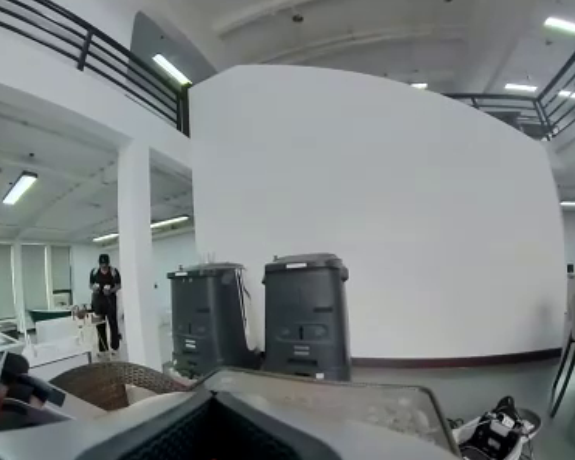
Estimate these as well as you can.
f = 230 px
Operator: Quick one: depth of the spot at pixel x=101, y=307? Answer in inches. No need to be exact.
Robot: ~94 inches
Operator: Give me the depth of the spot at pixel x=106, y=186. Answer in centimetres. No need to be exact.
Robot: ~263 centimetres
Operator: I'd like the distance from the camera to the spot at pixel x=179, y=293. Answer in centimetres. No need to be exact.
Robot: ~163 centimetres
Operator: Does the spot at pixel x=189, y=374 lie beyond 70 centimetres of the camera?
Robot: yes
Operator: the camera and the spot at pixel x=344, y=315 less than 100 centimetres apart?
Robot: no
